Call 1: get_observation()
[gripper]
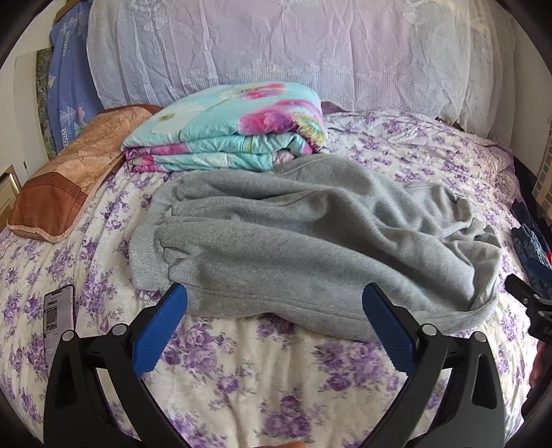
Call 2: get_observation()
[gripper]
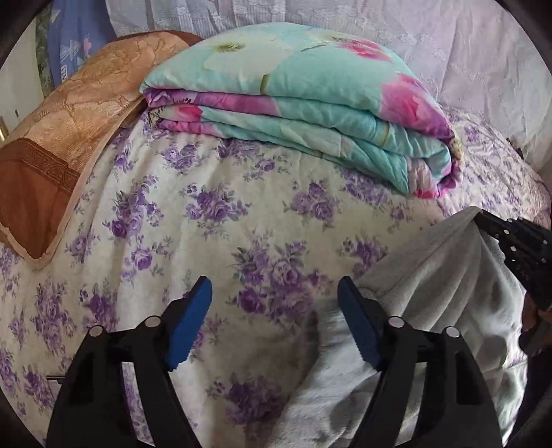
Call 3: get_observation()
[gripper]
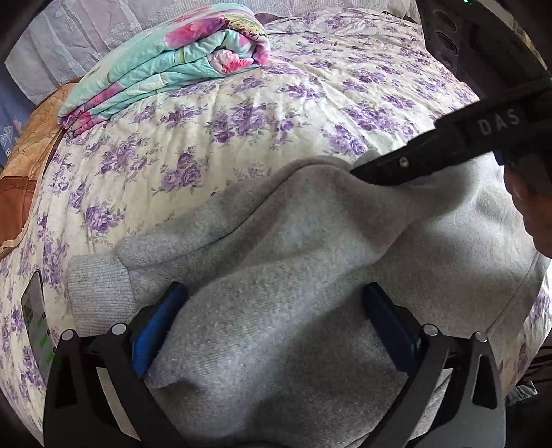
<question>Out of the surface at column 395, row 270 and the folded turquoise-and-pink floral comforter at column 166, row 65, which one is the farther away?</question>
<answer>The folded turquoise-and-pink floral comforter at column 166, row 65</answer>
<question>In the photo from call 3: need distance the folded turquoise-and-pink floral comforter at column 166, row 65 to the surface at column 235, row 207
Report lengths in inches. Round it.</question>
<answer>12 inches</answer>
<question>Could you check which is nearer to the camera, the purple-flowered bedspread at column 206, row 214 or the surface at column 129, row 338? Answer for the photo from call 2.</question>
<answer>The surface at column 129, row 338</answer>
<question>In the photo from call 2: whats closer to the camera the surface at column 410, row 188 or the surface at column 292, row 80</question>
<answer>The surface at column 292, row 80</answer>
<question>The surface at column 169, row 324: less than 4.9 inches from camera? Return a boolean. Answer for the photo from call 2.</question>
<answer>True</answer>
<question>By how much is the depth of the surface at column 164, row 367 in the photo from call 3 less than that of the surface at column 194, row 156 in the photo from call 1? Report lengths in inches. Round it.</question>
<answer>12 inches</answer>
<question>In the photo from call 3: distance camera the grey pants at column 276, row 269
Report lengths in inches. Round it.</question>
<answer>3 inches</answer>
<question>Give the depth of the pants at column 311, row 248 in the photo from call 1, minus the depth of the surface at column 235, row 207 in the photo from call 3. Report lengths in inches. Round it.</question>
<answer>3 inches</answer>
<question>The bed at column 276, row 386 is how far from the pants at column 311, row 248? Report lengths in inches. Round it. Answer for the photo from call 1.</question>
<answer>5 inches</answer>
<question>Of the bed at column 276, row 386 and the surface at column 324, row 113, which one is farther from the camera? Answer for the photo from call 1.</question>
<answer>The surface at column 324, row 113</answer>
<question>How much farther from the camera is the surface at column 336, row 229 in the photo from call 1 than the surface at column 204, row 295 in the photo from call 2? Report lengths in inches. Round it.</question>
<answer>5 inches</answer>
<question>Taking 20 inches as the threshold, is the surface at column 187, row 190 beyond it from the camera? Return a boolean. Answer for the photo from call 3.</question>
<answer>False</answer>
